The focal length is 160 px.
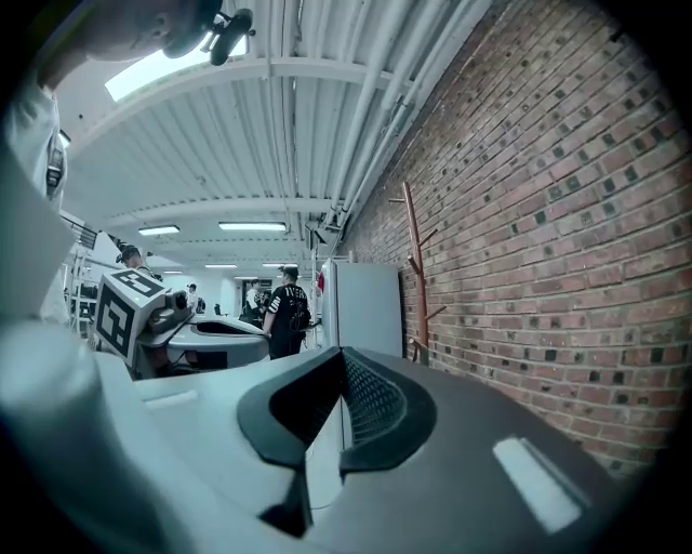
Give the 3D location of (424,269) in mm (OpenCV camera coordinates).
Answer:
(519, -22, 1025)

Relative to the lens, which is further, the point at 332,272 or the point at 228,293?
the point at 228,293

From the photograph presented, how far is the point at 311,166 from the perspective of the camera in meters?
1.898

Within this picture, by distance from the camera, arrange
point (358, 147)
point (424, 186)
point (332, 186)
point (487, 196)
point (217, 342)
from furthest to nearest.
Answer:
1. point (332, 186)
2. point (358, 147)
3. point (424, 186)
4. point (487, 196)
5. point (217, 342)

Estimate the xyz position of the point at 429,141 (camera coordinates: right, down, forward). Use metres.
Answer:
(0.554, -0.879, 0.839)

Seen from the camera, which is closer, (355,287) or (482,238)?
(482,238)

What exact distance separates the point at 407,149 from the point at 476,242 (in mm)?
996

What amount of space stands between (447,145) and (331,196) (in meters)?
2.117

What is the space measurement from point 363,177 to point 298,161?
0.915 metres

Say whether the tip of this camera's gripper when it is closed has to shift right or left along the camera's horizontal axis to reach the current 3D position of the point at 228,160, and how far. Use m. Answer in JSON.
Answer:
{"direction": "left", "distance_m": 1.508}

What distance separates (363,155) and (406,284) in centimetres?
121.3

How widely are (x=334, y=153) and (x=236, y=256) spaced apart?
4.011 m

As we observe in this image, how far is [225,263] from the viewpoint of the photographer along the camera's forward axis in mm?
4083

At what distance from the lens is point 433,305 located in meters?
0.934

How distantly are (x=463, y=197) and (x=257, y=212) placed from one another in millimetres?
2917

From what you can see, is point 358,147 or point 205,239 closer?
point 358,147

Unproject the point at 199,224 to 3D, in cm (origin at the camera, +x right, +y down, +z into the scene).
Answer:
(-335.0, -111.3, 289.4)

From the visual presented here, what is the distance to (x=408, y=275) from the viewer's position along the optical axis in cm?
120.8

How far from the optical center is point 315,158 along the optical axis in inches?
69.88

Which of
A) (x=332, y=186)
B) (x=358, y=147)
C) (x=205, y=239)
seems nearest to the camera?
(x=358, y=147)

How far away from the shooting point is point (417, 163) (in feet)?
3.290

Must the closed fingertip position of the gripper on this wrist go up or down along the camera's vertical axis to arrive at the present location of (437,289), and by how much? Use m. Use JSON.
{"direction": "down", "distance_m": 0.044}

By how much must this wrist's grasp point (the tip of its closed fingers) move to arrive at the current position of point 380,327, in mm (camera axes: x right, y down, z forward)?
(248, 334, 1017)

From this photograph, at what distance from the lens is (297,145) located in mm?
1562

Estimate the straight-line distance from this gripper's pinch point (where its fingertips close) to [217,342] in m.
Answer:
0.113

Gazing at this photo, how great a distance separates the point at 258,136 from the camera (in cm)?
135.5

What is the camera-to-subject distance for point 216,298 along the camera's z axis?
3996 mm
